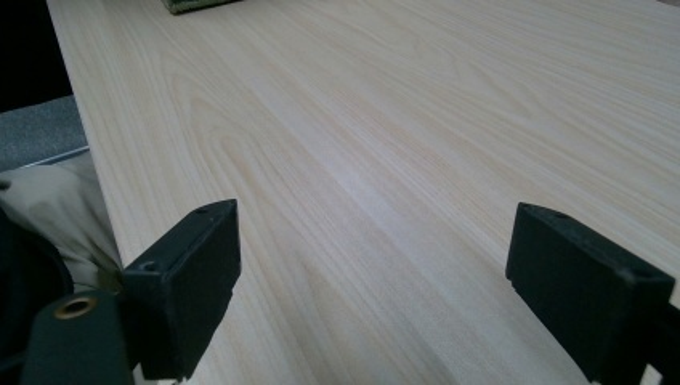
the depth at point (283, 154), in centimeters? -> 20.1
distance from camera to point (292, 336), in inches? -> 5.2
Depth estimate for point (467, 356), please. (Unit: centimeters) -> 12.7
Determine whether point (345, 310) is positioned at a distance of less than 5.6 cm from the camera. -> No
